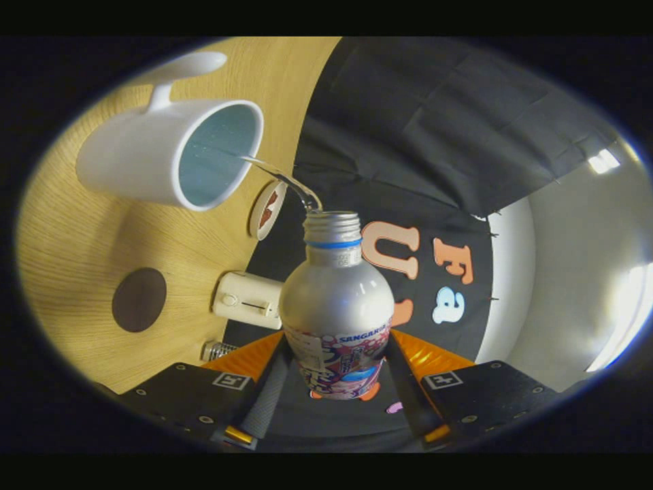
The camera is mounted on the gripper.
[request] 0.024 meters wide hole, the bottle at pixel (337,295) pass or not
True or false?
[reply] false
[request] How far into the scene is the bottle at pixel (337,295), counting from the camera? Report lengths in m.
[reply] about 0.101 meters
